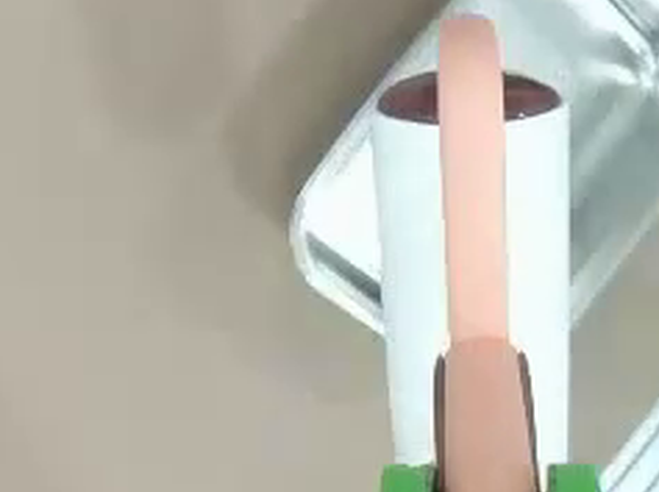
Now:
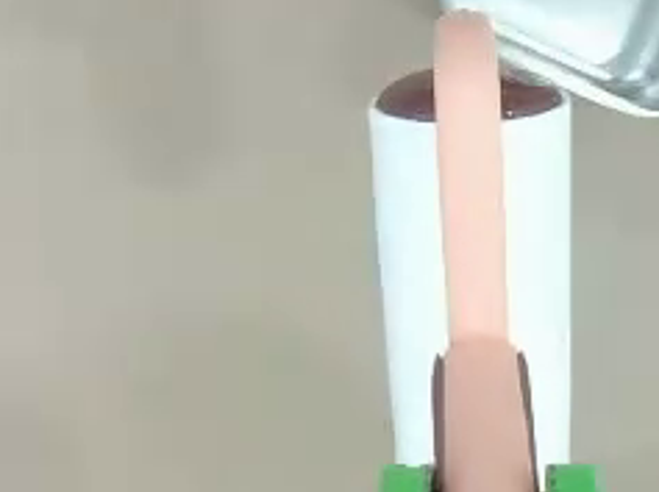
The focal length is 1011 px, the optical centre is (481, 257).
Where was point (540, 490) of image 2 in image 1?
on the gripper
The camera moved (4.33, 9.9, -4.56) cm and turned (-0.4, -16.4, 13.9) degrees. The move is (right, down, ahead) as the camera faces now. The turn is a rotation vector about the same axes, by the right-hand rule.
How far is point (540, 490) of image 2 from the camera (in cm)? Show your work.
Match in image 1: it moves with the camera, so can't triangulate
Depth: about 13.9 cm
